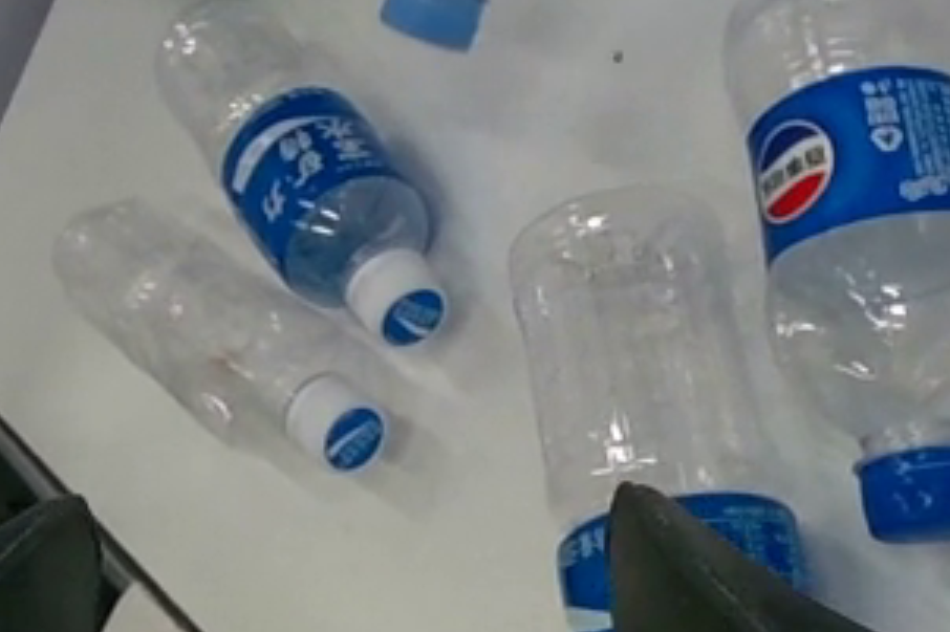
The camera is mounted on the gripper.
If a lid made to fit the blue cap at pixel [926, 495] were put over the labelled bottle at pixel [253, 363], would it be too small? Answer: Yes.
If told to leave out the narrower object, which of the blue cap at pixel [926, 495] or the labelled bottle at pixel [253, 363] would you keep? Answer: The labelled bottle.
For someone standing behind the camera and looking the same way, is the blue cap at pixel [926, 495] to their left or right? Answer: Right.
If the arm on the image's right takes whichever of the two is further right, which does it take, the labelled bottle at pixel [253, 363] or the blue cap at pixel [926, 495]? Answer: The blue cap.
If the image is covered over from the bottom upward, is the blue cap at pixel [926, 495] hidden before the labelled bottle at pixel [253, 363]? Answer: Yes.
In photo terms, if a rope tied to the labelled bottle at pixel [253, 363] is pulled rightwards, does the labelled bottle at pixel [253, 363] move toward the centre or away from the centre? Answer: Toward the centre.
